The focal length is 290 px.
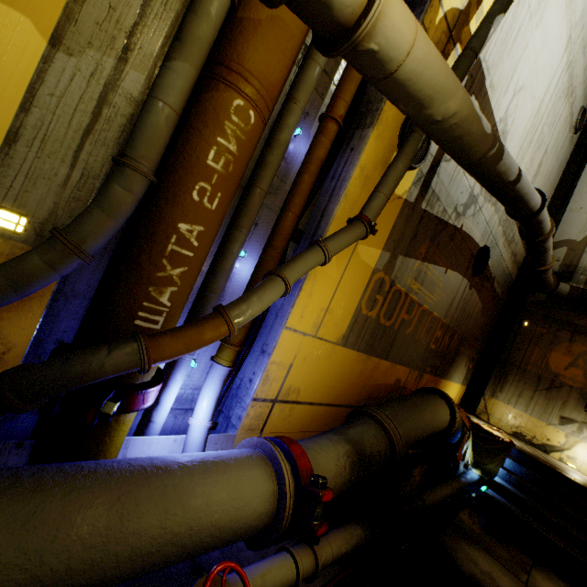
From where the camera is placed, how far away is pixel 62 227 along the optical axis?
7.20 feet

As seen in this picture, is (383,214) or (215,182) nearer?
(215,182)

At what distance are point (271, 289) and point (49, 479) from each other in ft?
6.77

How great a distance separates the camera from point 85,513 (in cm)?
175

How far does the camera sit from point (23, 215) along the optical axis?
2.04 metres

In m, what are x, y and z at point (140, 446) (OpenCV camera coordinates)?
(-1.60, 1.60, 3.07)

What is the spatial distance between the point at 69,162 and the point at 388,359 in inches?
229

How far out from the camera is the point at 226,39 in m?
2.44

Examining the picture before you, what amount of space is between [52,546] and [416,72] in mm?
4032

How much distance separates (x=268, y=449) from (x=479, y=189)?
684 cm

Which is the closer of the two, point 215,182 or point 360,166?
point 215,182

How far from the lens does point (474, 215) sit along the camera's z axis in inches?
266

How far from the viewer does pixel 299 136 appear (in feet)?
12.4

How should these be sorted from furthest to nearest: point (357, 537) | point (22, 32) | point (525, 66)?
point (525, 66) → point (357, 537) → point (22, 32)

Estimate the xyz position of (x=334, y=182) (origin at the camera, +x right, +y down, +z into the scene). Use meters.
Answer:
(0.57, -1.56, 4.11)

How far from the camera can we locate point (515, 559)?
470 centimetres

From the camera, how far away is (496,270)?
883cm

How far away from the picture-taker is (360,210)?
153 inches

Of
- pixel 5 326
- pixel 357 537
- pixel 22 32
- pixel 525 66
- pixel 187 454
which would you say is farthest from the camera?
pixel 525 66

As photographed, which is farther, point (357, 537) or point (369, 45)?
point (357, 537)

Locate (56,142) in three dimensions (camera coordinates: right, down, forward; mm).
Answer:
(-1652, -1051, 2045)

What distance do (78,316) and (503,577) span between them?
640 cm

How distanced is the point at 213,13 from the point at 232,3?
9.5 inches
